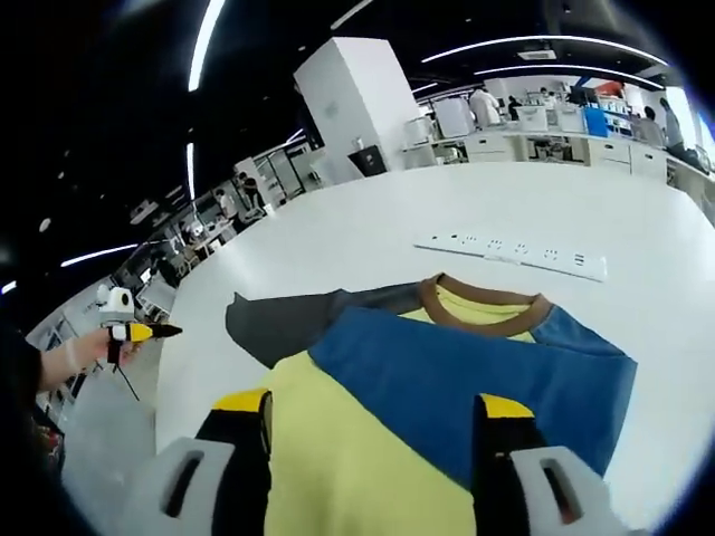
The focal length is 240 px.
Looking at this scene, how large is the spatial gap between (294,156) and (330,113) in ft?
9.516

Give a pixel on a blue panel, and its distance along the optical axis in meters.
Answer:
[469,374], 0.165 meters

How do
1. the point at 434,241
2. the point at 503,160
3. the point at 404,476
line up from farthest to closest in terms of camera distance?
1. the point at 503,160
2. the point at 434,241
3. the point at 404,476

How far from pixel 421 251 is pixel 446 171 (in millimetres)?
556

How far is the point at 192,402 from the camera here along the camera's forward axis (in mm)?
248

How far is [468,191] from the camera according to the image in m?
0.502

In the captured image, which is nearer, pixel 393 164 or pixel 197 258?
pixel 393 164

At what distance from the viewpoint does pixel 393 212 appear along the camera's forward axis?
0.543 metres

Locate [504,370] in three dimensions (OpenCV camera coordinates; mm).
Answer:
(105, 66, 154)

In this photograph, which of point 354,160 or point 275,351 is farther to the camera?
point 354,160

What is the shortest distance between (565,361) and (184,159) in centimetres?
579.3

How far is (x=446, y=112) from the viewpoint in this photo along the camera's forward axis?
163.3 centimetres

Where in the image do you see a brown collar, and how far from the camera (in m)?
[483, 299], 0.221 m

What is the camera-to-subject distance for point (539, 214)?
31.5cm

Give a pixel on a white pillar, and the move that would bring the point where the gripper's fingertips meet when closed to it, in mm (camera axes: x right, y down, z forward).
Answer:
(352, 106), offset (-202, -2105, 2006)

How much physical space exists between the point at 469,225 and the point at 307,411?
0.363 m

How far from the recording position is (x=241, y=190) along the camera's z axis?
466.6cm

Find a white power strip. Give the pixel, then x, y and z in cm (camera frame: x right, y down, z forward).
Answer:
(514,255), at (18.8, -3.9, 26.3)

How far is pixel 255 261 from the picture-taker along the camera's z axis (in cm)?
66.5

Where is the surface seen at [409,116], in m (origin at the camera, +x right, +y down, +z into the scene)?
(0.510, -2.131, 2.396)

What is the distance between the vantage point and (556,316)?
165mm
